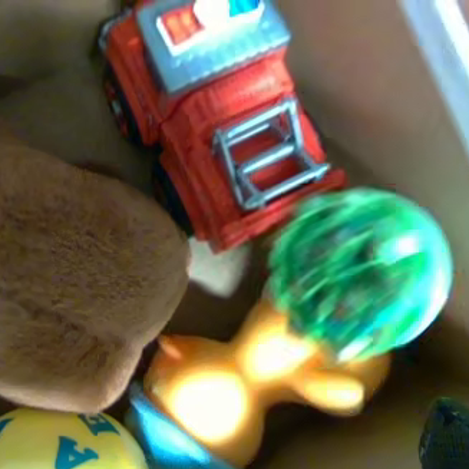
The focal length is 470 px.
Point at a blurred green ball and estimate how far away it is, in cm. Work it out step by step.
Location: (362, 273)
Edges: (288, 225), (434, 318)
Size in the image = sqrt((434 - 288)^2 + (318 - 225)^2) = 173 px
Physical size: about 4.8 cm
Depth = focal length * physical size / size in the image = 470 * 4.8 / 173 = 13.0 cm
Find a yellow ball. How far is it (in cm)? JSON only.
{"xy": [62, 466], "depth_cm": 12.4}
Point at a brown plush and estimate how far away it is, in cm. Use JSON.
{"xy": [19, 273], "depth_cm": 11.5}
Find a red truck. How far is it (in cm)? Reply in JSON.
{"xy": [225, 121], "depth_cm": 13.9}
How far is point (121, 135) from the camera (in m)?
0.199
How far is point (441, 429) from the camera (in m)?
0.092
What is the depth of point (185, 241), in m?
0.143
